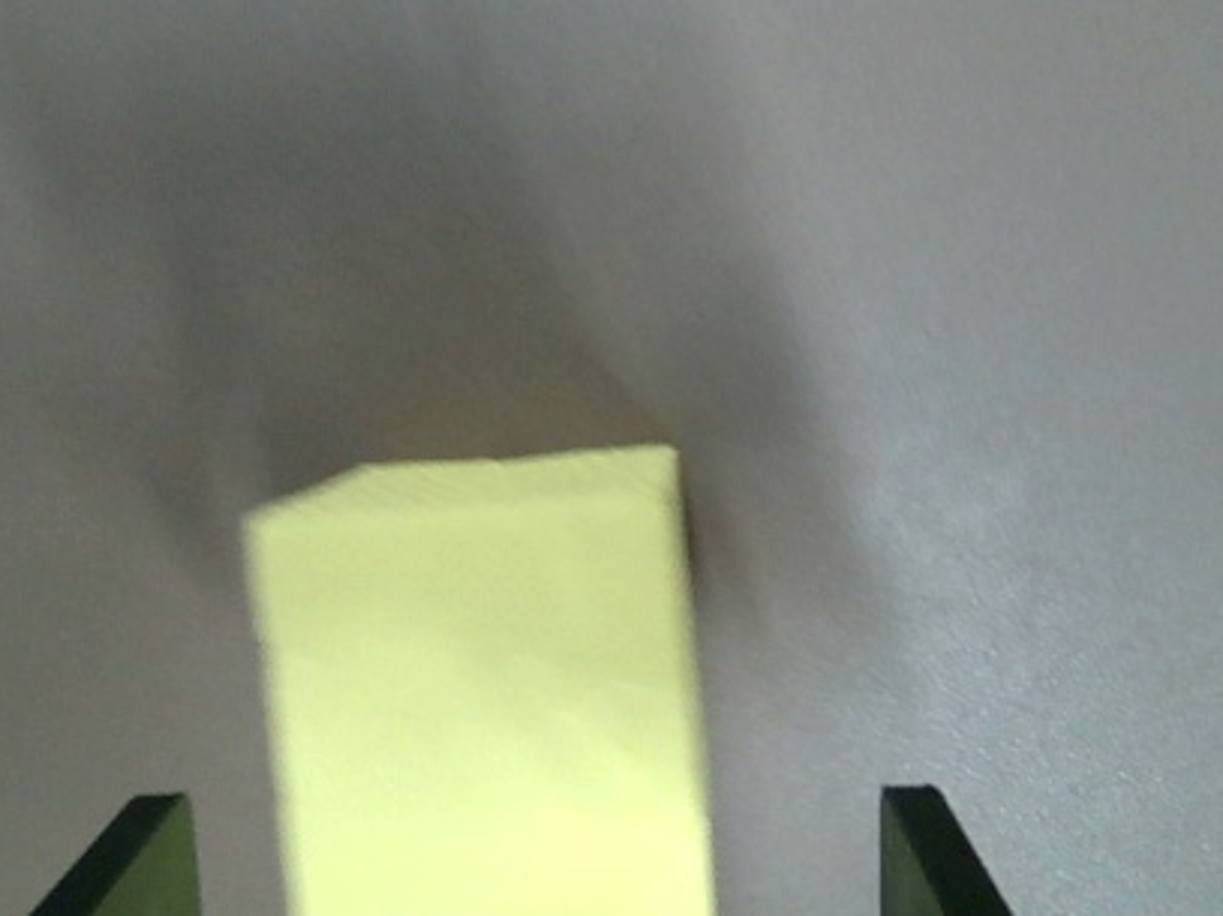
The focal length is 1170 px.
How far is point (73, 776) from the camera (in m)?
0.223
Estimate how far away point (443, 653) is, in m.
0.158
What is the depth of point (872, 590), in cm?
21.3
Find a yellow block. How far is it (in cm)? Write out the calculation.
Location: (473, 623)
Edge pixels: (272, 719), (694, 687)
Span in the image = √((694 - 272)² + (719 - 687)²) = 423 px
Real span ≈ 5.9 cm
Depth = focal length · real span / span in the image = 1170 · 5.9 / 423 = 16.3 cm
